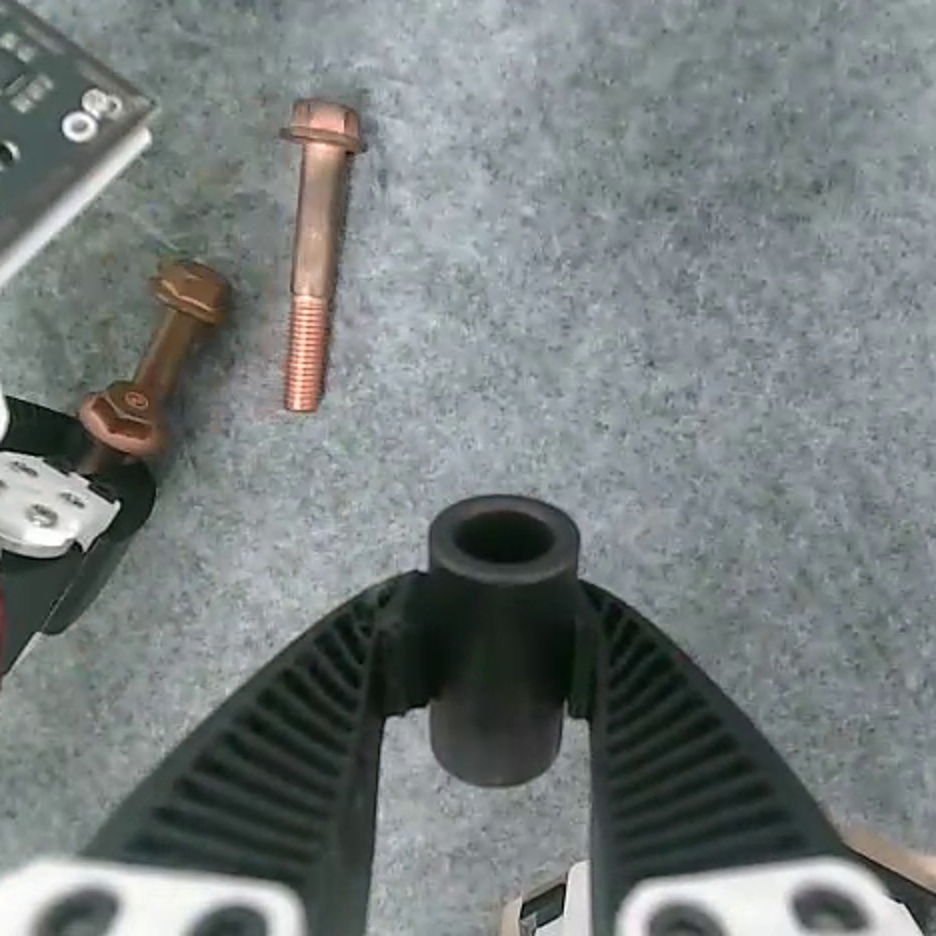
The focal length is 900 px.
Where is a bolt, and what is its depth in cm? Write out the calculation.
Location: (323, 127)
Edges: (321, 102), (325, 372)
Size in the image = √((325 - 321)² + (372 - 102)²) = 270 px
True size ≈ 6.5 cm
Depth = focal length · true size / size in the image = 900 · 6.5 / 270 = 21.7 cm
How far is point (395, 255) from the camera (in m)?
0.230
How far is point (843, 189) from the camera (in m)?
0.217
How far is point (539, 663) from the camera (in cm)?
11.8
